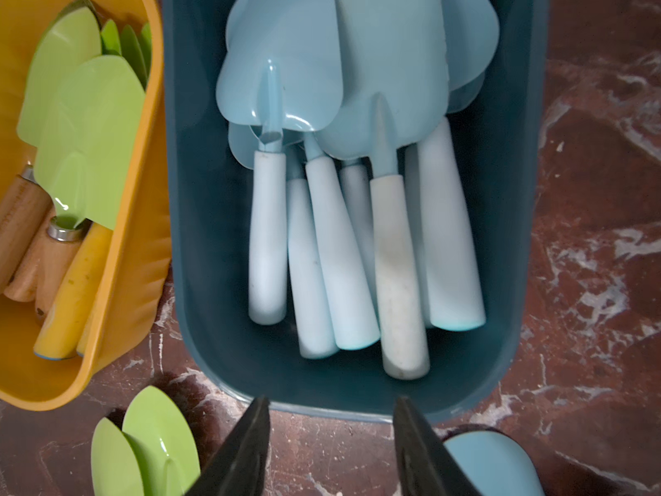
Pushing the yellow box near [34, 381] leftward: does that bring it nearer the image centre?
=> no
Should a rope on the yellow box near [34, 381] be pulled rightwards to centre it in the frame?
=> yes
